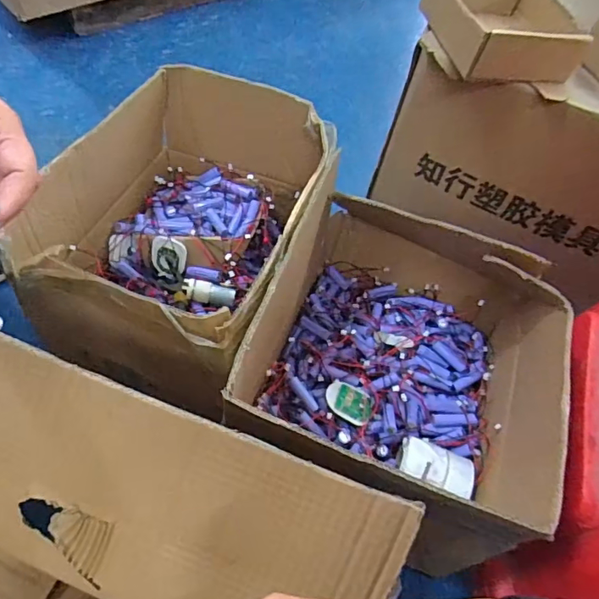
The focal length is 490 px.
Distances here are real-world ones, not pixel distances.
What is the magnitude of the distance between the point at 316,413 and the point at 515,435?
217 mm

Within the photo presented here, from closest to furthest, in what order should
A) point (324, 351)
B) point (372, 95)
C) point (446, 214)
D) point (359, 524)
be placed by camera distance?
point (359, 524)
point (324, 351)
point (446, 214)
point (372, 95)

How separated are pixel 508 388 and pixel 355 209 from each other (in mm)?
323

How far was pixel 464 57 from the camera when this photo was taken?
53.9 cm

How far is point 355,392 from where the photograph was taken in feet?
1.971

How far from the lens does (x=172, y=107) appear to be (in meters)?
0.683

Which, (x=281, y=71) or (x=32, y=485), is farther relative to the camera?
(x=281, y=71)

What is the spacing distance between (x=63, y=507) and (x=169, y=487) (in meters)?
0.079

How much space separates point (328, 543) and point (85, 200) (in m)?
0.485

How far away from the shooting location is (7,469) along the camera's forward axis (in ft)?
1.109

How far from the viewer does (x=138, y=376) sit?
553mm

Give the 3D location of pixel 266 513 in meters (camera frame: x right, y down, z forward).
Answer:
(-0.023, 0.146, 0.331)

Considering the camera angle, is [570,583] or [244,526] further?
[570,583]

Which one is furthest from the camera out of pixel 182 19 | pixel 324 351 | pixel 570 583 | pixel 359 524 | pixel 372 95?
pixel 182 19

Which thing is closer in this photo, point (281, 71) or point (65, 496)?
point (65, 496)

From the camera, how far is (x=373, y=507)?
12.92 inches

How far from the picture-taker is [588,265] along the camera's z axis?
699 millimetres

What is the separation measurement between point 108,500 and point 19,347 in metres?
0.123

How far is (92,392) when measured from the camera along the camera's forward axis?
1.066 ft

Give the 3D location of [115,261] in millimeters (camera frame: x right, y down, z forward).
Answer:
(-257, -53, 667)

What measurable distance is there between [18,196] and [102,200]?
354 mm

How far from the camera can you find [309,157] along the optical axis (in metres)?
0.651

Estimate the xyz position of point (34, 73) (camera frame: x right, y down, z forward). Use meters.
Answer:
(-0.587, -0.501, 1.048)
